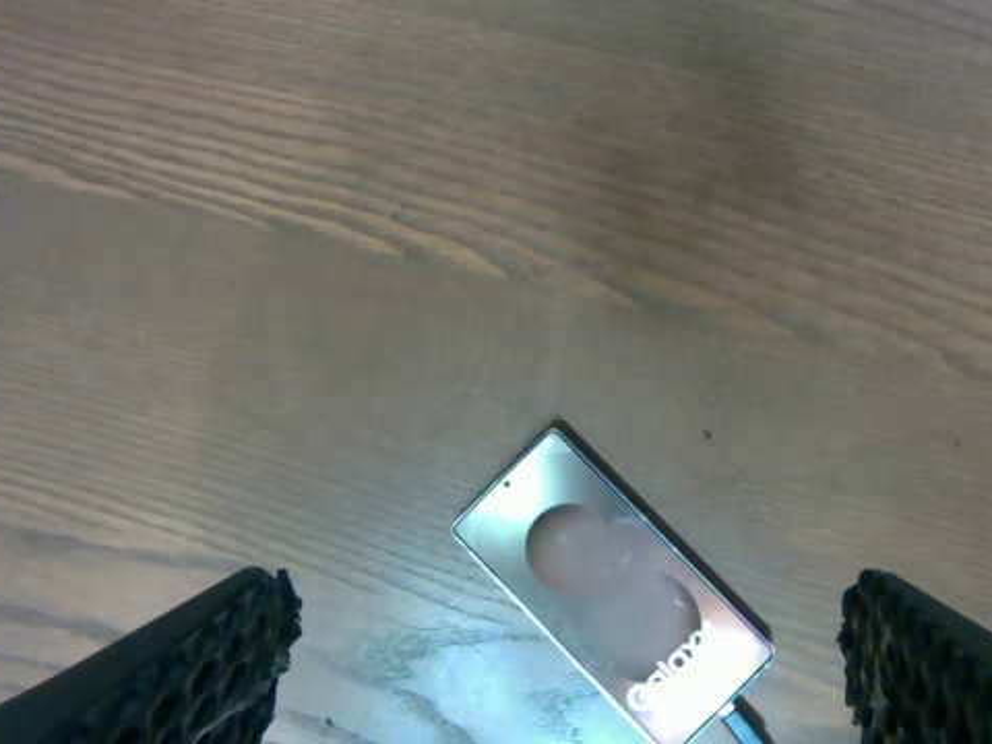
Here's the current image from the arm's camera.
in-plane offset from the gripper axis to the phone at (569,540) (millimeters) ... left 1, down 160
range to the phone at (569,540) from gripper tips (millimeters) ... 260
